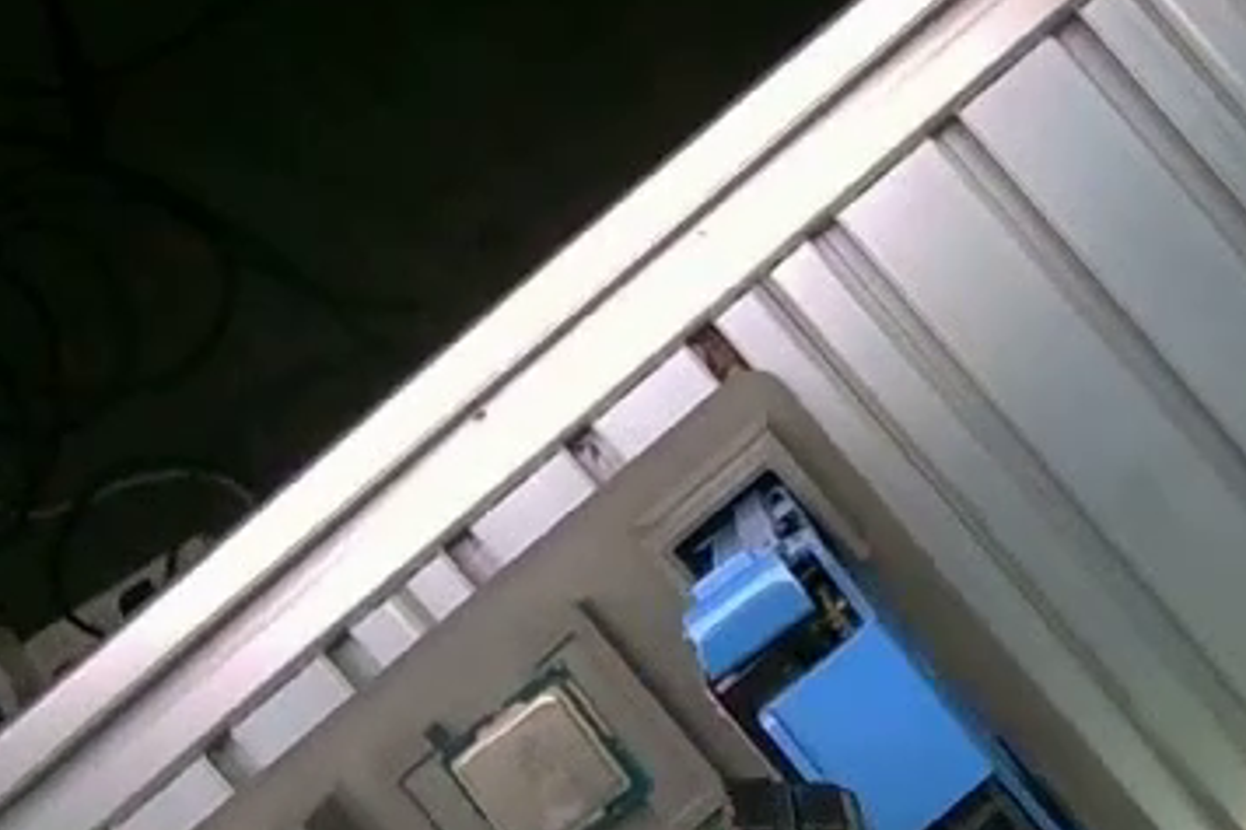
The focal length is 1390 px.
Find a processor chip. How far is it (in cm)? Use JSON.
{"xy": [537, 768], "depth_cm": 32.3}
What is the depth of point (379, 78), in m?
1.172
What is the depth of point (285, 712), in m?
0.343
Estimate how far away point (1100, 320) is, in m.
0.344
